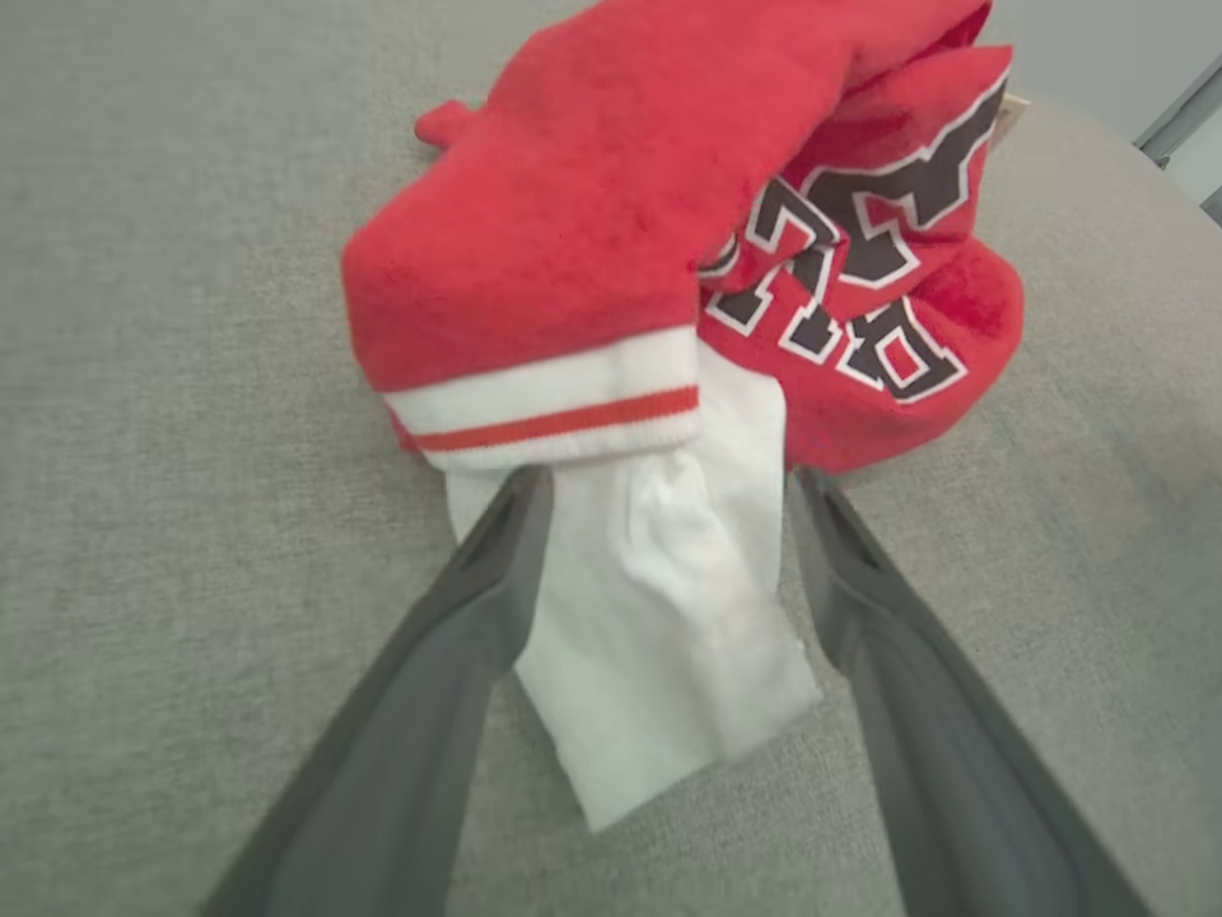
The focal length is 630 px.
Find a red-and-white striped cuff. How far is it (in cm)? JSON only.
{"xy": [592, 403], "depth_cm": 10.5}
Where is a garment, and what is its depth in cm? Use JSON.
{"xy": [676, 243], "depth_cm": 9.8}
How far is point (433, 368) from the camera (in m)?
0.107
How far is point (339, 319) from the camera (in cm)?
17.4
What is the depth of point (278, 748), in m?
0.124
